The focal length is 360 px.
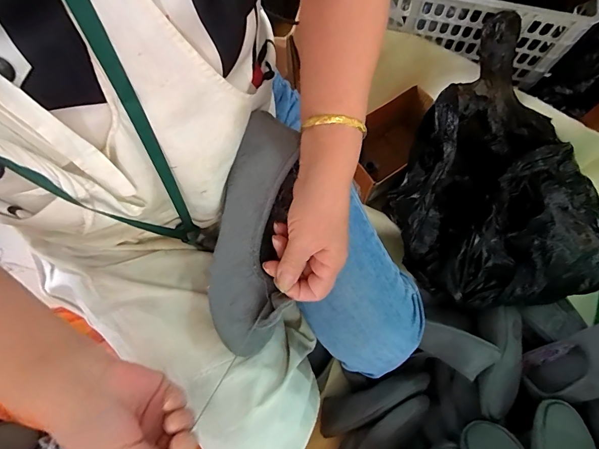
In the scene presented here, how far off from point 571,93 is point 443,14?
35.0 cm

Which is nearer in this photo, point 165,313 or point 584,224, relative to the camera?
point 165,313

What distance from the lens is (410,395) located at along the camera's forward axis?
25.95 inches

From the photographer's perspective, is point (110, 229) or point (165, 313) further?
point (165, 313)

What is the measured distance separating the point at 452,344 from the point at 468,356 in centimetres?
3.1

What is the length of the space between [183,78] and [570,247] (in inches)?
25.18

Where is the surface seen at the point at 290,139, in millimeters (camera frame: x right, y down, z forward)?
(-8, -83, 349)

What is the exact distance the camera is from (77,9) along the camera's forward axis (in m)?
0.168

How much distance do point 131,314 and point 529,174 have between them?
2.199 ft

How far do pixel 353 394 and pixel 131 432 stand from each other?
1.743 feet

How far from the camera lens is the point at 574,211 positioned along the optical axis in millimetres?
673

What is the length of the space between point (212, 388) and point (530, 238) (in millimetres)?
568

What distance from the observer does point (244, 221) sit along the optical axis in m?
0.345

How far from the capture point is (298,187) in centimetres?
33.1

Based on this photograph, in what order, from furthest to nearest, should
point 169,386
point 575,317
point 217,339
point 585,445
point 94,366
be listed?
1. point 575,317
2. point 585,445
3. point 217,339
4. point 169,386
5. point 94,366

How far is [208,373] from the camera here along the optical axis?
36.4 centimetres

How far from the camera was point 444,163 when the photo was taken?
492mm

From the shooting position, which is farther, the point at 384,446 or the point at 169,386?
the point at 384,446

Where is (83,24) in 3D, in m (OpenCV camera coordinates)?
(-0.100, -0.093, 0.174)

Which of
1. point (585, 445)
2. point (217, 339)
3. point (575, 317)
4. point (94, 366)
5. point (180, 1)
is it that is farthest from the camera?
point (575, 317)

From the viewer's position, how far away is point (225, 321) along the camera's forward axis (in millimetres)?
345

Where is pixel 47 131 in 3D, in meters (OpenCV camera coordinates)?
(-0.135, -0.050, 0.203)

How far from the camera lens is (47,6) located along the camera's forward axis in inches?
6.81
